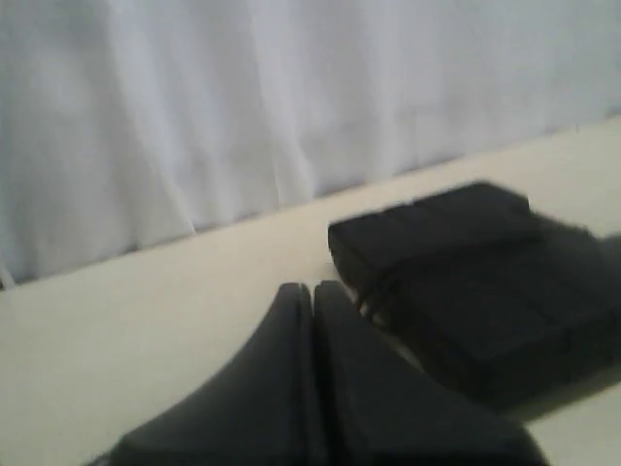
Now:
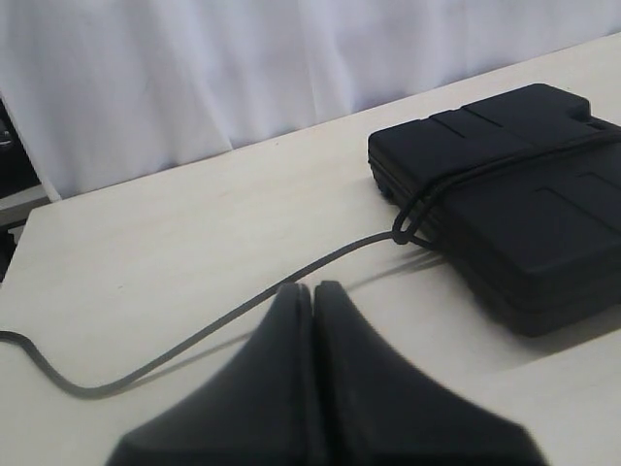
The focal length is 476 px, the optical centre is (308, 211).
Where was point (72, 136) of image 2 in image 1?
[33, 222]
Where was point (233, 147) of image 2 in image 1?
[196, 231]
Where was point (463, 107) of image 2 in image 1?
[415, 203]
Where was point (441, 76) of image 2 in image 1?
[396, 168]
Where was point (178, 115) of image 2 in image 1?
[142, 201]
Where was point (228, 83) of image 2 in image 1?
[194, 172]
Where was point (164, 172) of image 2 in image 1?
[124, 256]
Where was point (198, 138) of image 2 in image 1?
[162, 224]
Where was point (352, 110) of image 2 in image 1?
[313, 197]
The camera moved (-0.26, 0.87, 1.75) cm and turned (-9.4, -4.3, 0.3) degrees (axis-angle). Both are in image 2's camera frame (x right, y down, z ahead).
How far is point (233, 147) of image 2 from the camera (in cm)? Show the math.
Match in image 1: (196, 231)
Lens distortion: small
With the camera's turn undone = (196, 231) rotated by (9.4, 4.3, -0.3) degrees = (232, 153)
Parallax in y = 153 − 147 = 6 px, too small to triangulate
Depth ≈ 67.4 cm
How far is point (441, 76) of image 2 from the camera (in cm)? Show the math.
Match in image 1: (396, 168)
Lens distortion: small
With the camera's turn undone = (396, 168) rotated by (9.4, 4.3, -0.3) degrees = (436, 85)
Parallax in y = 85 − 76 = 9 px, too small to triangulate
Depth ≈ 72.0 cm
